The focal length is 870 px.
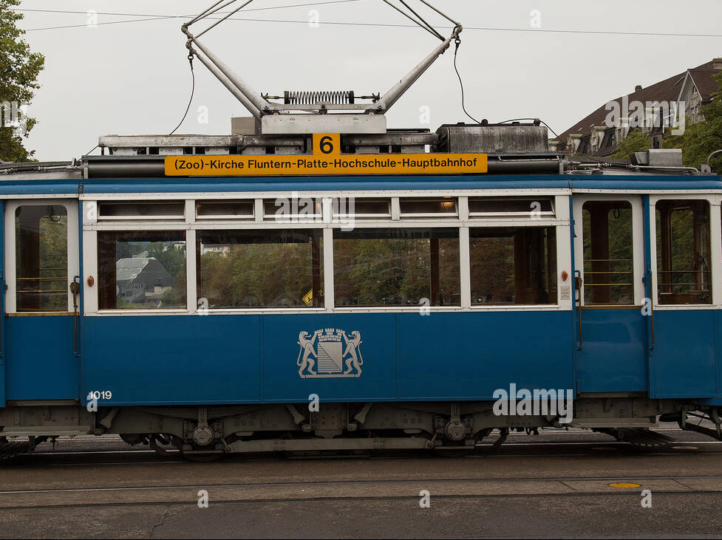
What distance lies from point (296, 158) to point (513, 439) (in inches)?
186

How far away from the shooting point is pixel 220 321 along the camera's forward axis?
9.14 m

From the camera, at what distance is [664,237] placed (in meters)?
9.90

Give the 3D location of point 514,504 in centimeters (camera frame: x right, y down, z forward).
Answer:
(130, 199, 750)

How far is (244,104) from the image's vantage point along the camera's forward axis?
393 inches

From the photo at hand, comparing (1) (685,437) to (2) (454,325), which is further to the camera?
(1) (685,437)

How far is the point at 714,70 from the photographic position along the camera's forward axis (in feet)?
195

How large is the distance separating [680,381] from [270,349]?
14.7 feet

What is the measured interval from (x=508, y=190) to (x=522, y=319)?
1.41 meters

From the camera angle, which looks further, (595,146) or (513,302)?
(595,146)

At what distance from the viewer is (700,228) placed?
32.7 ft

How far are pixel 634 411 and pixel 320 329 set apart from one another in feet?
11.8

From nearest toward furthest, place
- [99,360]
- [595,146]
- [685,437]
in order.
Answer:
1. [99,360]
2. [685,437]
3. [595,146]

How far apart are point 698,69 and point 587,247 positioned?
58.1 m

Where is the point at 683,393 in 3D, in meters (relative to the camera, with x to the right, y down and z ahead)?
(3.50, 1.34, 9.66)

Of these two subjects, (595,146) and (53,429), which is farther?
(595,146)

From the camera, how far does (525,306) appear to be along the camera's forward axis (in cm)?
950

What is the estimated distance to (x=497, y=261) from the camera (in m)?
9.59

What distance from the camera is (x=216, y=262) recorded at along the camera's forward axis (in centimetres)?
917

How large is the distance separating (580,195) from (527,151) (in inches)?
29.9

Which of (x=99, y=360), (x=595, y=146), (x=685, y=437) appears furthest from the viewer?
(x=595, y=146)

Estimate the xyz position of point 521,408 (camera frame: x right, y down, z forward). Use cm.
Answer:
(172, 150, 951)

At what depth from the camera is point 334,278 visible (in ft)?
30.3
